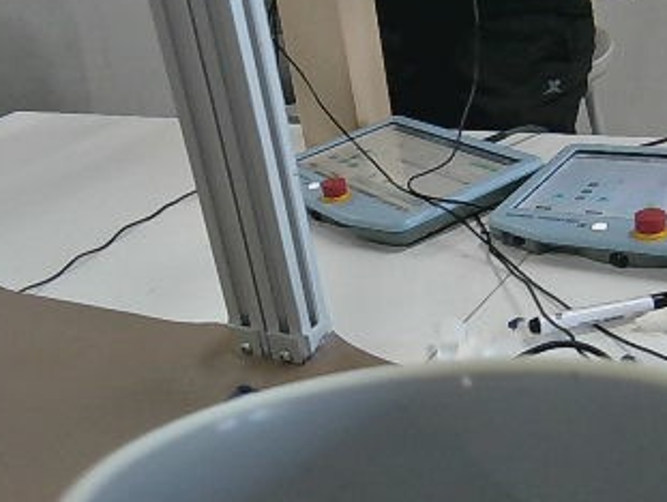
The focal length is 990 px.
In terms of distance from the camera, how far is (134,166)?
4.776ft

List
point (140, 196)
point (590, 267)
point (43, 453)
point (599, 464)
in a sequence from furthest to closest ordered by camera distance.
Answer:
1. point (140, 196)
2. point (590, 267)
3. point (43, 453)
4. point (599, 464)

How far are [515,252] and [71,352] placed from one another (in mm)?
449

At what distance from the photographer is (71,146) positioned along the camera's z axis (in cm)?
160.0

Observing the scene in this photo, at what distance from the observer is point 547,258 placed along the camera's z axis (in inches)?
37.29

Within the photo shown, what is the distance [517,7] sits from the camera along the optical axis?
1.516 metres

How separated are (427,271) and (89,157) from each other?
0.739m

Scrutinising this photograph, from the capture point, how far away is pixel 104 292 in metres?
1.064

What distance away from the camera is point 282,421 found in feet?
0.469

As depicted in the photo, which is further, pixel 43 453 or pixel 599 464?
pixel 43 453

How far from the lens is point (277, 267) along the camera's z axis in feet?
2.005

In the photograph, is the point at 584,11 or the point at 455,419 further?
the point at 584,11

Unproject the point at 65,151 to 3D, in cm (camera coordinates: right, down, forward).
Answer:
(-42.1, -15.6, 158.2)

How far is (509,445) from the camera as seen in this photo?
0.145 metres

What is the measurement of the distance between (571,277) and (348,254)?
24.4 centimetres

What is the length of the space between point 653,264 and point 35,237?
75.8 centimetres

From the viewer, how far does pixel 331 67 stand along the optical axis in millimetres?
1308

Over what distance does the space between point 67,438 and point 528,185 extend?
1.948 feet

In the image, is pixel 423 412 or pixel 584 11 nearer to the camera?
pixel 423 412

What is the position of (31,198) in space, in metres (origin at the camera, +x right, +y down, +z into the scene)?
(-0.422, -0.073, 1.400)

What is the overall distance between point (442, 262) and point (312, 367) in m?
0.379

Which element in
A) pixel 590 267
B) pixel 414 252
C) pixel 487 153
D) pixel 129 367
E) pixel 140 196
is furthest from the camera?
pixel 140 196

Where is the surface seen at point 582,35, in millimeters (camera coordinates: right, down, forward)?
(389, -336, 1566)
